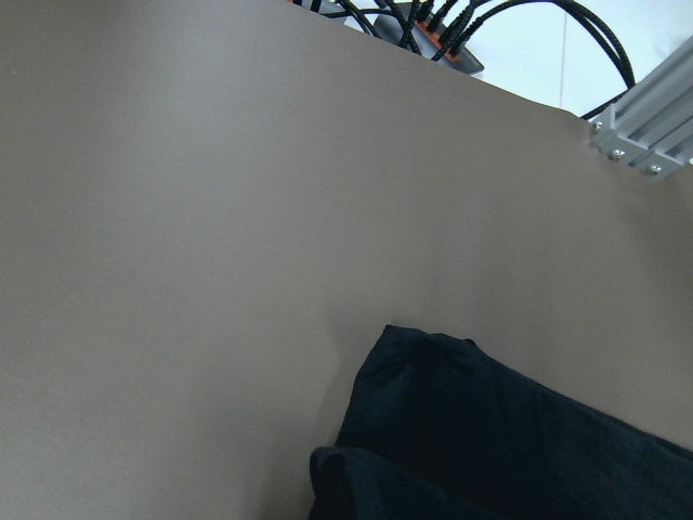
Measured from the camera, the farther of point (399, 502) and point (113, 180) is point (113, 180).
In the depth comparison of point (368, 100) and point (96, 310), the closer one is point (96, 310).
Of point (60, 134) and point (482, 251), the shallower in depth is point (60, 134).
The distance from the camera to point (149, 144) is 29.7 centimeters.
